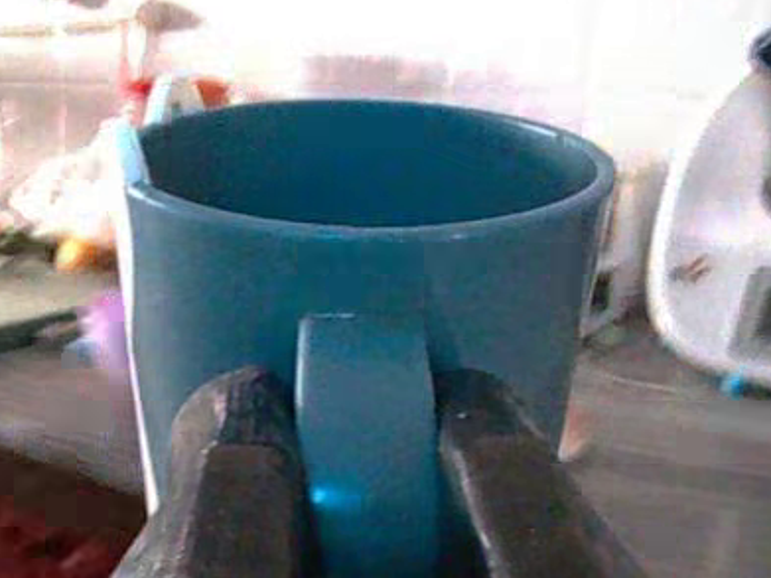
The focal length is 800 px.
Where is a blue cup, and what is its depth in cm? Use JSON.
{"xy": [357, 249], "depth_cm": 9.0}
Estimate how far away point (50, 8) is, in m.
1.12
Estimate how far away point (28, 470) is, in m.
0.51
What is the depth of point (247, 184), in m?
0.15
